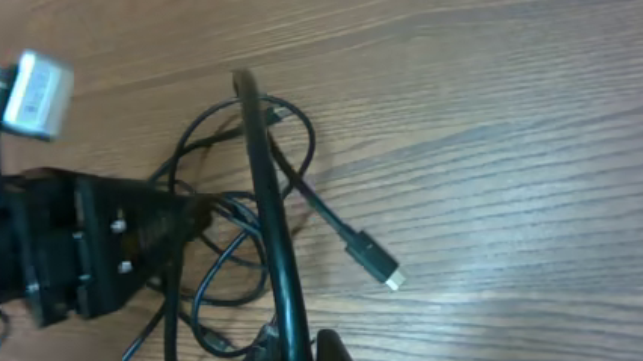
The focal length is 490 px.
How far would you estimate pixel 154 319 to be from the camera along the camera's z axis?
421 mm

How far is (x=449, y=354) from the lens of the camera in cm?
34.2

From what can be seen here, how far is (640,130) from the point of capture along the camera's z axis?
332 millimetres

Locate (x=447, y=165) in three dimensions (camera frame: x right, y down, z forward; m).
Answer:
(0.094, -0.011, 0.369)

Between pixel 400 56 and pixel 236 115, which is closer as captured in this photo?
pixel 400 56

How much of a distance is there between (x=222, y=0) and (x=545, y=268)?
0.367 m

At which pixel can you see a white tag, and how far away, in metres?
(36, 94), 0.236 metres

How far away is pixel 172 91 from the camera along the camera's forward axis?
467 mm

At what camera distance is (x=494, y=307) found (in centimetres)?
33.9

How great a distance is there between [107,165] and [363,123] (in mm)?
257

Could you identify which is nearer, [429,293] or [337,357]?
[337,357]

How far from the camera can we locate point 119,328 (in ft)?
1.416

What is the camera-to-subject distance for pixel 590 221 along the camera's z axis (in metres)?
0.331

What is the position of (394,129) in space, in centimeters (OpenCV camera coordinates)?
(5.8, -4.1, 38.8)

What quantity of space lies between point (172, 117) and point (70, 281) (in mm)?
251

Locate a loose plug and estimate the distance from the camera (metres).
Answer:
[378, 271], 0.369 metres

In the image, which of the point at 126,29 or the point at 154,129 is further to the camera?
the point at 126,29

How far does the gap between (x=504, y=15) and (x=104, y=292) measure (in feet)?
1.107

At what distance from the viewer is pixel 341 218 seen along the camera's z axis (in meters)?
0.387
